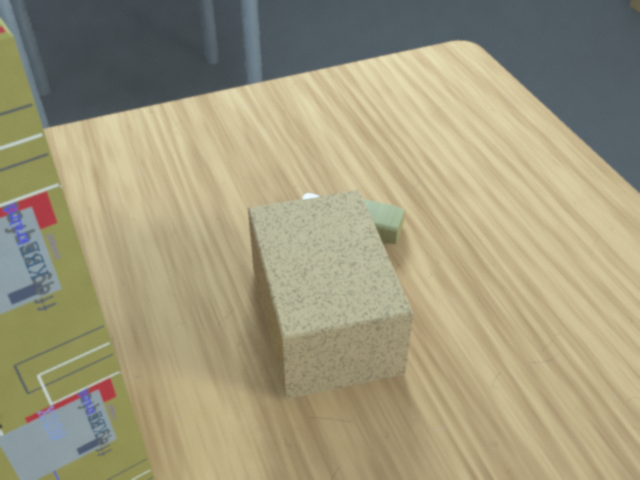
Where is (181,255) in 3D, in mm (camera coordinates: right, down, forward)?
(-67, 8, 359)

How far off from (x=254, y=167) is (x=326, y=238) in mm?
113

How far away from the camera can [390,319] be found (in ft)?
0.918

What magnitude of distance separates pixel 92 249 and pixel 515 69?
1.497m

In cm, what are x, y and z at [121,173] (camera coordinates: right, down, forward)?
(-10.8, -3.6, 40.3)

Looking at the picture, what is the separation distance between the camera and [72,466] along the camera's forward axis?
206mm

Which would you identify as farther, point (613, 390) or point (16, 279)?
point (613, 390)

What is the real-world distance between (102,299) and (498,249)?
0.623 feet

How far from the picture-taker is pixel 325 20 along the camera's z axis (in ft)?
6.090

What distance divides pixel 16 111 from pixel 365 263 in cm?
18.3

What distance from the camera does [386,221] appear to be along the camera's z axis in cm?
35.9

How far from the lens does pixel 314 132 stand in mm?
430

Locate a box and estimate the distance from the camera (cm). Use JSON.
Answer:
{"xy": [328, 293], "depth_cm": 28.7}

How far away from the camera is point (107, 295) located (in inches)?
13.40

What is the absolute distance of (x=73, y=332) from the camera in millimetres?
175

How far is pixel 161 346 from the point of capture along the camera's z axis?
32.0 cm

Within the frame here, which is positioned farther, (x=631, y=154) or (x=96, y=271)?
(x=631, y=154)

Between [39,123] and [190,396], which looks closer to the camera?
[39,123]
